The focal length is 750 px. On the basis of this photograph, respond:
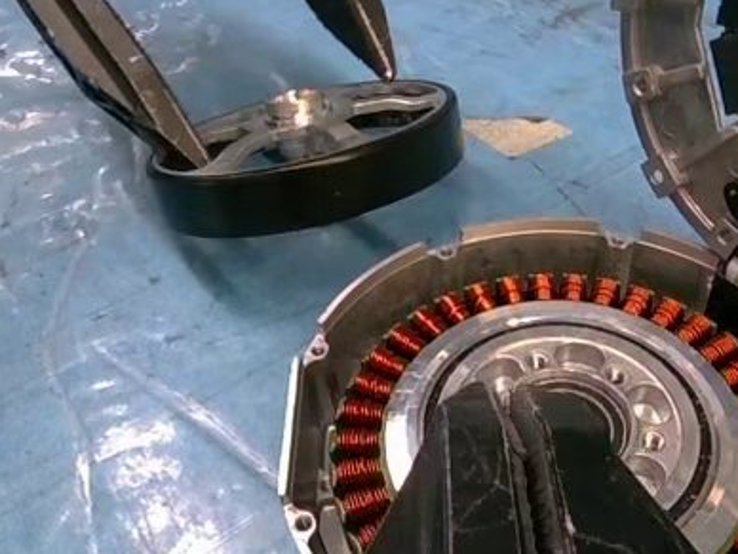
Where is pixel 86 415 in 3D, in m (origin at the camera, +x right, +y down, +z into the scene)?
(-0.064, 0.032, 0.172)

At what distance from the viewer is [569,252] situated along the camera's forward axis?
15.2cm

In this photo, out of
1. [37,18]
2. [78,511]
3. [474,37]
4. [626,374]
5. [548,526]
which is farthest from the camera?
[474,37]

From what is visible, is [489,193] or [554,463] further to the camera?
[489,193]

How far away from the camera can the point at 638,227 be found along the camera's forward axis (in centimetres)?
19.7

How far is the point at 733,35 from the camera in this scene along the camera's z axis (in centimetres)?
12.7

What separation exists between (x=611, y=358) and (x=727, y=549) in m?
0.037

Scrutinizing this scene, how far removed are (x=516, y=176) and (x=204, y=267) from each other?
0.092 metres

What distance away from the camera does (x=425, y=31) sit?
0.978ft

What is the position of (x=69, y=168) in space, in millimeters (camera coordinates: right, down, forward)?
(-96, -34, 250)

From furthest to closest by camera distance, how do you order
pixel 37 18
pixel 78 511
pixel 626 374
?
pixel 37 18, pixel 78 511, pixel 626 374

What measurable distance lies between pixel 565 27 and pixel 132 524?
233 millimetres

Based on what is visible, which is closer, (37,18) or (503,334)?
(503,334)

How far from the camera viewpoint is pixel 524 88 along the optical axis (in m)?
0.258

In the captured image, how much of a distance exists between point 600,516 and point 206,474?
107 millimetres

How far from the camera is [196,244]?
21.3 centimetres

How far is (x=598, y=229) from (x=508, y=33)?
0.534 ft

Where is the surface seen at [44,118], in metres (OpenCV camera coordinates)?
(-0.115, -0.055, 0.277)

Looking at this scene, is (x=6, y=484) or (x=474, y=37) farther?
(x=474, y=37)

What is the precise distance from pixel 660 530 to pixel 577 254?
91 millimetres

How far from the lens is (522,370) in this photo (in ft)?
0.414

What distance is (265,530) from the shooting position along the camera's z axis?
14.6 centimetres

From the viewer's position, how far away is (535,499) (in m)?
0.072
